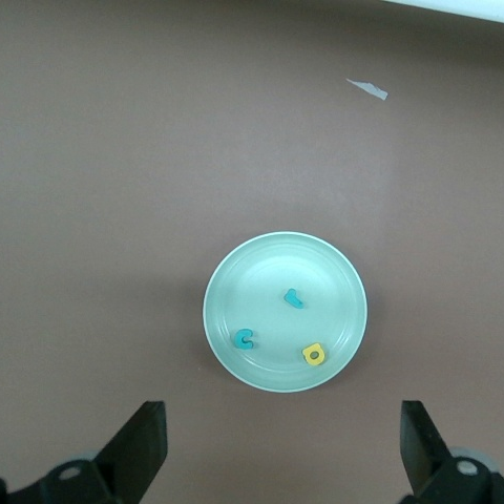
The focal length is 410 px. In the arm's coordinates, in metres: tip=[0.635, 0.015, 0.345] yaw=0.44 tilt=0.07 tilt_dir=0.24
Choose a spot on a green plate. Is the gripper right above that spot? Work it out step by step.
Green plate: pixel (287, 288)
Going straight down, the gripper lands at: (283, 278)
Error right in the picture ≈ 0.004 m
Error up in the picture ≈ -0.013 m
Picture right, in the arm's axes = (cos(yaw), sin(yaw)) = (cos(0.44), sin(0.44)) = (0.905, 0.426)
Picture up, in the arm's axes = (-sin(yaw), cos(yaw)) = (-0.426, 0.905)
Move = error right · picture right + error up · picture up = 0.004 · (0.905, 0.426) + (-0.013) · (-0.426, 0.905) = (0.009, -0.010) m
Goal = tip + move = (0.635, 0.015) + (0.009, -0.010) = (0.644, 0.005) m
Length of the move = √(0.009² + (-0.010)²) = 0.013 m
Lined up (within 0.02 m)? 0.013 < 0.02, so yes
